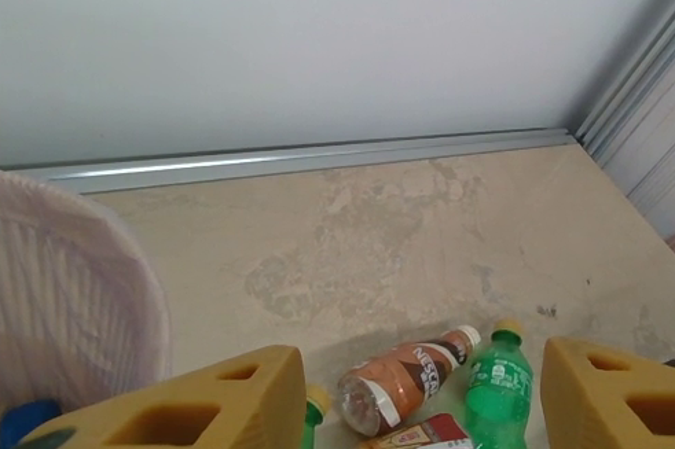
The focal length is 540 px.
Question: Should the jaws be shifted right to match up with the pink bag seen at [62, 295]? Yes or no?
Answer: No

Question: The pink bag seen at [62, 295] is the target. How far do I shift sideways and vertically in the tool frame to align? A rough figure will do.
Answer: 15 cm to the left / 8 cm down

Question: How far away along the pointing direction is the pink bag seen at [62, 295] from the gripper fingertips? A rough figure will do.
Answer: Approx. 11 cm

